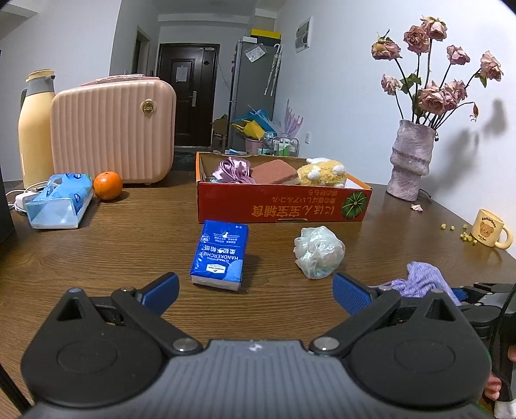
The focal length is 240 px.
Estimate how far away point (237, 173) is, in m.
0.427
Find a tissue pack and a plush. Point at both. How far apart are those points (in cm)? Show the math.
Tissue pack: pixel (221, 255), depth ≈ 25.7 cm
Plush: pixel (322, 172), depth ≈ 41.9 cm
Offset across the image ≈ 19.7 cm
Depth offset = 41.9 - 25.7 = 16.2 cm
Distance = √(offset across the image² + depth offset²) = √(19.7² + 16.2²) = 25.5 cm
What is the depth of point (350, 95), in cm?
130.1
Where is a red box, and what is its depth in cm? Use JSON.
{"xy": [281, 206], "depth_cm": 40.2}
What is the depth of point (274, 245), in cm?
35.3
